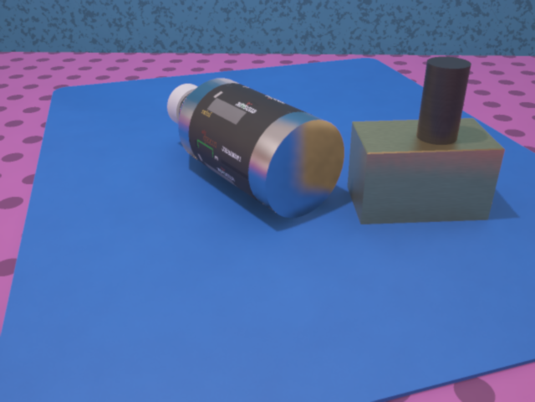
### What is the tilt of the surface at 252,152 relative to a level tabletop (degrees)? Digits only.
63

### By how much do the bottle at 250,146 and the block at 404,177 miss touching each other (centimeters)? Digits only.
0.6

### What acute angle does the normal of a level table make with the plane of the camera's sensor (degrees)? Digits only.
31

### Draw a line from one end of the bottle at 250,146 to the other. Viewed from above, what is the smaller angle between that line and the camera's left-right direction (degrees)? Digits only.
53

